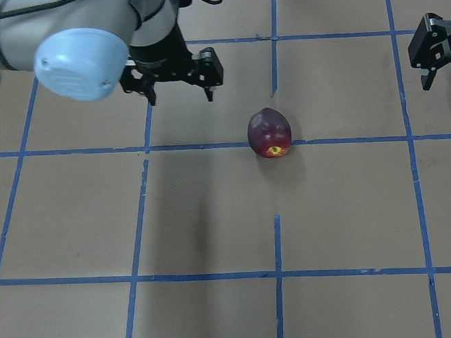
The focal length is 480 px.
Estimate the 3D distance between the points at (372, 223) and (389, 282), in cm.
9.9
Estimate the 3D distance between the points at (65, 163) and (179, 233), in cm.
26.4
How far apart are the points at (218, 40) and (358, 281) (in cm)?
55.0
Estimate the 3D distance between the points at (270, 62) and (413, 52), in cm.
44.8
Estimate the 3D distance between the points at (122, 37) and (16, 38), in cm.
9.6
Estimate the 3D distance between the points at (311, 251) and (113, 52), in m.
0.487
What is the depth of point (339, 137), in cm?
87.8
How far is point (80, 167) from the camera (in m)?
0.889
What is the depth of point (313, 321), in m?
0.751
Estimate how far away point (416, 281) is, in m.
0.769
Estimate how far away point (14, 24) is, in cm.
44.3
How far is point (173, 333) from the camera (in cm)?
75.5
